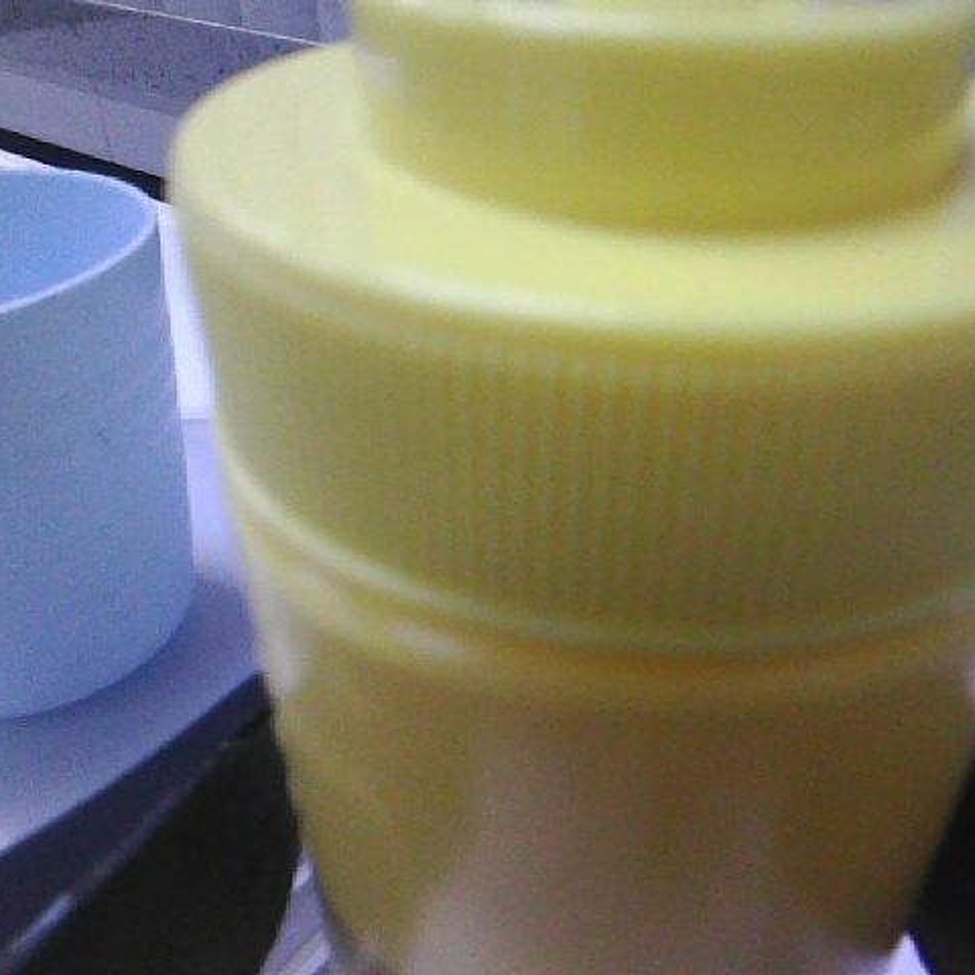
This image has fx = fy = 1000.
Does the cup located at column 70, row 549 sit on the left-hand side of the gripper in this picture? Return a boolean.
true
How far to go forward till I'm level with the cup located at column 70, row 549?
about 0.054 m
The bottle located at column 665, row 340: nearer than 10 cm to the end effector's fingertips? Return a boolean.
true
